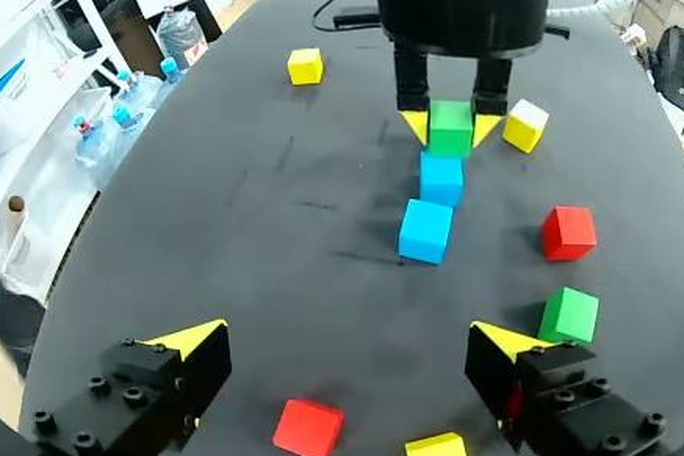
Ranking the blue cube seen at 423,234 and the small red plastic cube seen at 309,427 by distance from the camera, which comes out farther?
blue cube
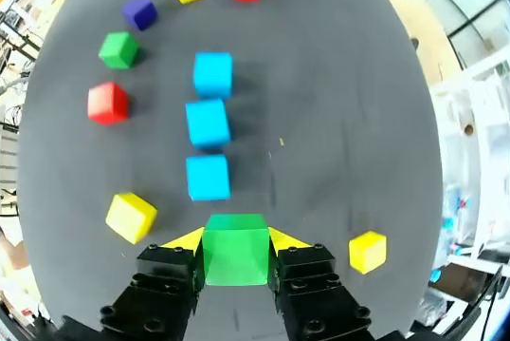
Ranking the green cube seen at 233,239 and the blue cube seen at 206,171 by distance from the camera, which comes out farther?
blue cube
